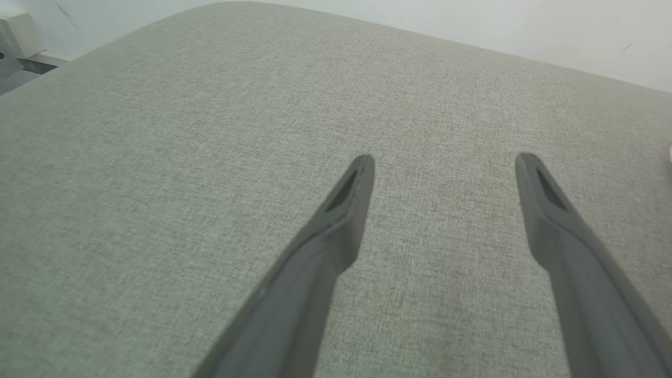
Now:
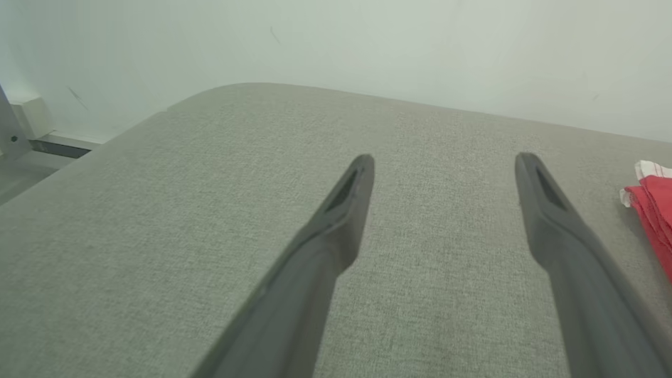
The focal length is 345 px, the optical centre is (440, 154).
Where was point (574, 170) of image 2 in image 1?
[612, 119]
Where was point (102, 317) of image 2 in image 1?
[56, 247]
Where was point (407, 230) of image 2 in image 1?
[421, 171]
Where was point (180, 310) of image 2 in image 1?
[149, 245]
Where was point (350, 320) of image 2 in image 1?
[352, 269]
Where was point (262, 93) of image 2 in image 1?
[260, 11]
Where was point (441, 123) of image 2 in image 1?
[461, 57]
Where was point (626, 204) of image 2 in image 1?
out of view
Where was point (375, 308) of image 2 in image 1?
[382, 257]
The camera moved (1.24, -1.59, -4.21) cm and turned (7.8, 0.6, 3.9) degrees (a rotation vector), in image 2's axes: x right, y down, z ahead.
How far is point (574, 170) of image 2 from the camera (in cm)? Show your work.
In image 1: (612, 119)
Lens distortion: small
With the camera's turn undone = (612, 119) rotated by (-7.8, -0.6, -3.9) degrees = (605, 155)
Parallax in x = 605 - 574 = 31 px
Pixels from centre = 605 - 440 = 165 px
Depth = (focal length * move right - pixels from centre * move ahead) / parallax = (345 * 1.24 - 165 * (-4.21)) / 31 = (427.8 - (-694.65)) / 31 = 1122.45 / 31 = 36.2 cm
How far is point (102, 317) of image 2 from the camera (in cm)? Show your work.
In image 1: (56, 247)
Lens distortion: too large to triangulate
Depth ≈ 18.7 cm
